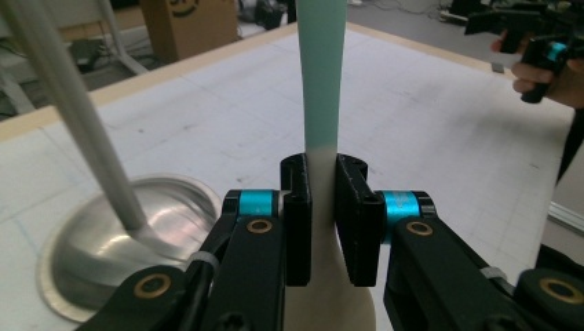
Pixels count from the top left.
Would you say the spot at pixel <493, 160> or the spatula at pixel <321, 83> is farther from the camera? spot at pixel <493, 160>
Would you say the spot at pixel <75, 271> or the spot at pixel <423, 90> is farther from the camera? spot at pixel <423, 90>
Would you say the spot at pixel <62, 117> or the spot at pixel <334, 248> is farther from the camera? spot at pixel <62, 117>
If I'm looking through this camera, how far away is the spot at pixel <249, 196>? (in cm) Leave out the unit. 8
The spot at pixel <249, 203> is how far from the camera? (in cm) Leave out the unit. 8
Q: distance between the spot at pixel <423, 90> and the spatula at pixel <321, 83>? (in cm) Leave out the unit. 47
